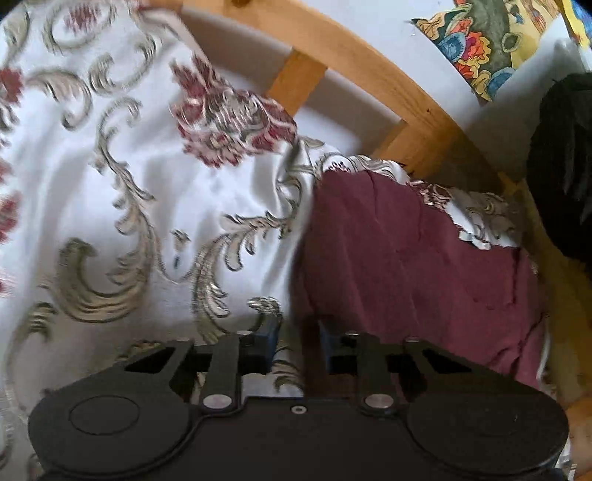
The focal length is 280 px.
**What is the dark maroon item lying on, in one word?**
Bedspread

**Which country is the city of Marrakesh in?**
Marrakesh is in Morocco.

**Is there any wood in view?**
Yes, a wooden frame.

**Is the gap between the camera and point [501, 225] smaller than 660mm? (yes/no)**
Yes.

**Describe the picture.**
A black gripper faces a maroon cloth draped over white fabric with a red and gold floral pattern, with a wooden frame behind.

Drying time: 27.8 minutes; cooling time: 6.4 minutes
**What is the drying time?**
The drying time is 27.8 minutes.

